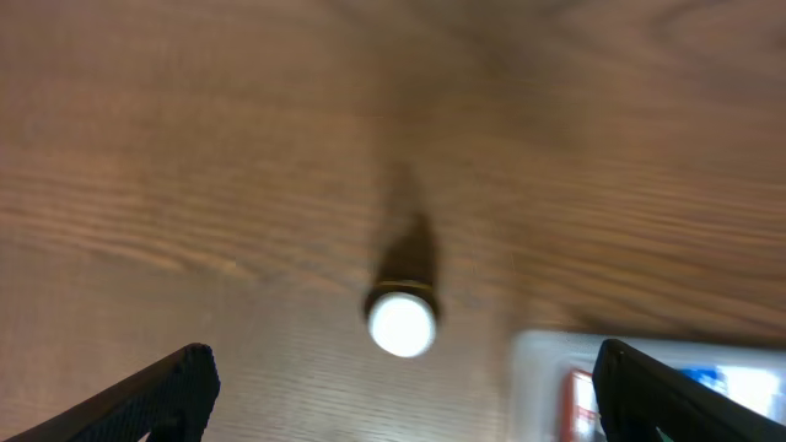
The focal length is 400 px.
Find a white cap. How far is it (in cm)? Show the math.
Pixel: (402, 321)
Edges: (369, 324), (435, 324)
Size in pixels = 435 - 369 = 66 px
Actual size ~ 3.4 cm
Distance from the camera = focal length * actual size / size in pixels = 400 * 3.4 / 66 = 20.6 cm
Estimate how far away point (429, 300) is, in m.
0.313
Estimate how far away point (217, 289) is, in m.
0.317
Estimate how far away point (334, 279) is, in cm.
31.6
